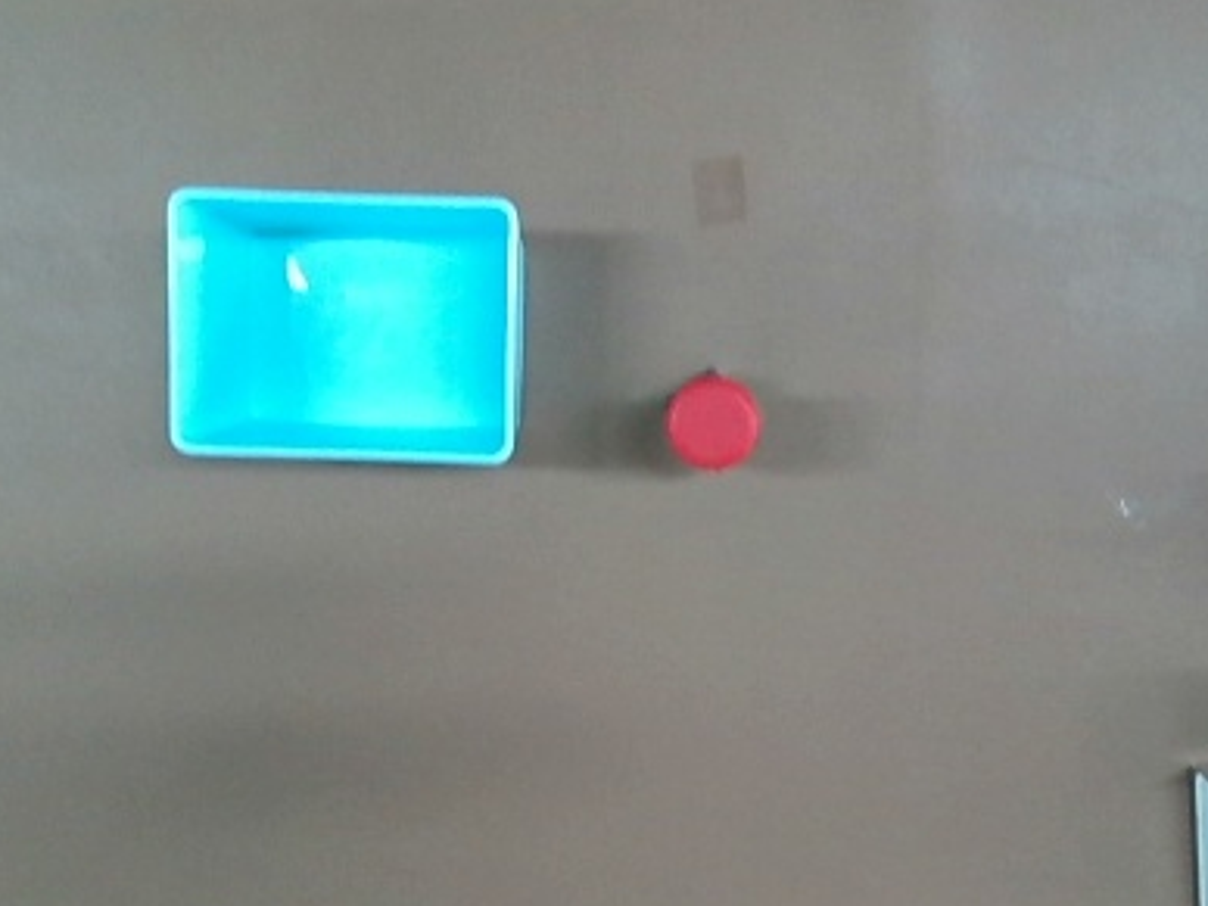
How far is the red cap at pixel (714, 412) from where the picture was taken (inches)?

It's about 19.7 inches away.

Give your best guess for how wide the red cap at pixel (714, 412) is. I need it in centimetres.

3.9 centimetres

